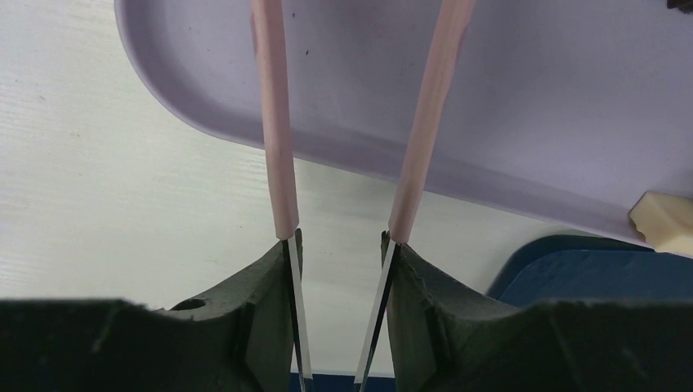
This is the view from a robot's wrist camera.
**Question:** Tell me the distance from the viewpoint to the spot at pixel 458,312.
A: 6.4 centimeters
B: 2.0 centimeters
C: 3.6 centimeters
**Answer:** A

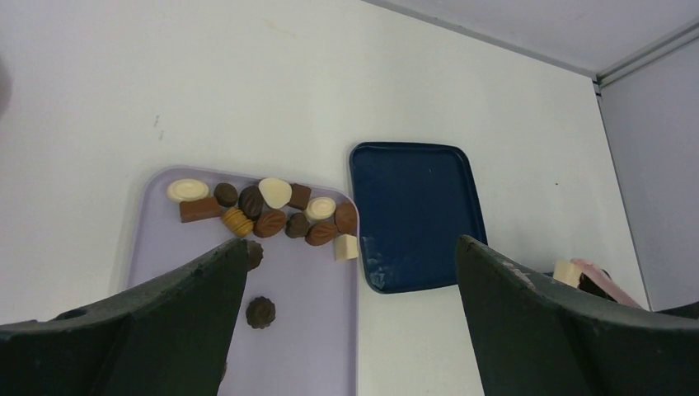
**Question:** Tell me the distance from the viewpoint to the spot at pixel 193,292.
A: 14.1 centimeters
B: 6.8 centimeters
C: 20.3 centimeters
D: 9.8 centimeters
**Answer:** D

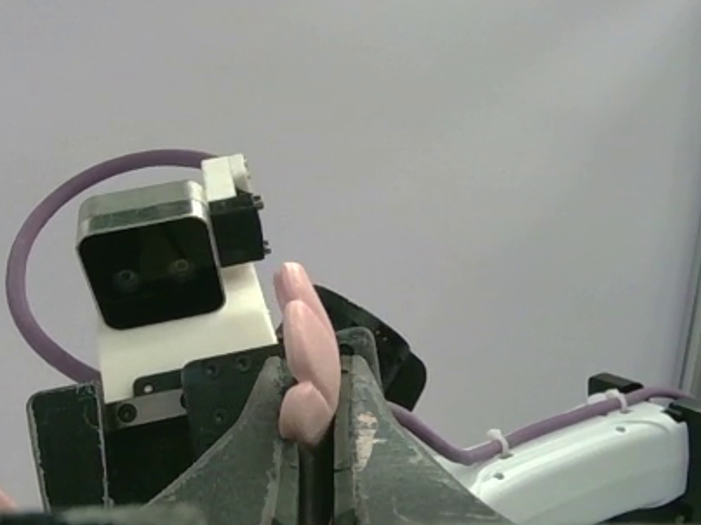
**Question:** Tell me the distance from the viewpoint to the spot at pixel 60,498.
A: 20.8 centimeters
B: 39.2 centimeters
**Answer:** A

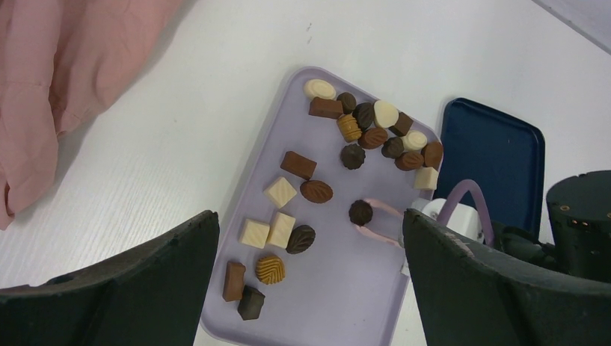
**Question:** Tell me the distance from the viewpoint to the spot at pixel 369,32.
A: 22.6 centimeters
B: 41.4 centimeters
**Answer:** B

